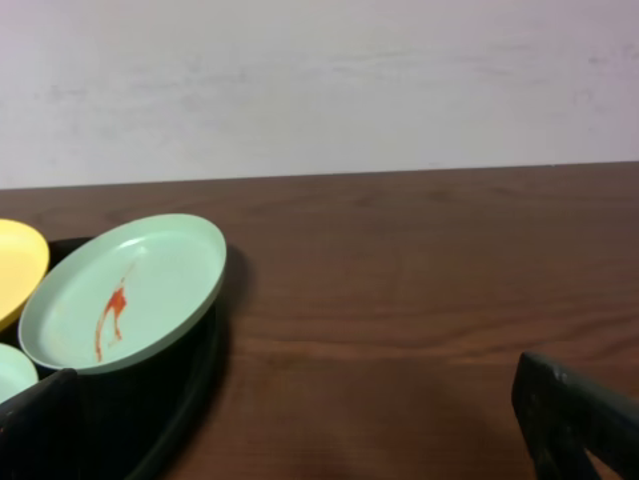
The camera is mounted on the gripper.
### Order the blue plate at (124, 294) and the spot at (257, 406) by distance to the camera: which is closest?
Pretty sure it's the spot at (257, 406).

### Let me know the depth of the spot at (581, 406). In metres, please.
Estimated at 0.077 m.

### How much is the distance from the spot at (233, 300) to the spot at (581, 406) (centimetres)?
Around 33.2 cm, point to point.

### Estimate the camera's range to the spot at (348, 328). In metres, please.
Depth: 0.349 m.

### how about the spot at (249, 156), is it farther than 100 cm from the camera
No.

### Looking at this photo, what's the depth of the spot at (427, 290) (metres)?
The camera is 0.385 m from the spot at (427, 290).

